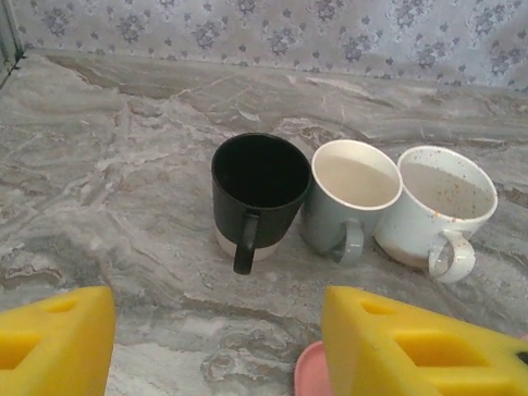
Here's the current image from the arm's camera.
Operator: On the horizontal interval spanning the centers of the white speckled mug at pixel (447, 200) and the pale mug at pixel (357, 181), which end, right or left, is the white speckled mug at pixel (447, 200) at? Format: JSON
Robot: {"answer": "right"}
Operator: In image coordinates where x increases rightward, what sign, positive or negative, does the horizontal displacement from the pale mug at pixel (357, 181) to the white speckled mug at pixel (447, 200) have? Format: JSON
Robot: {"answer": "positive"}
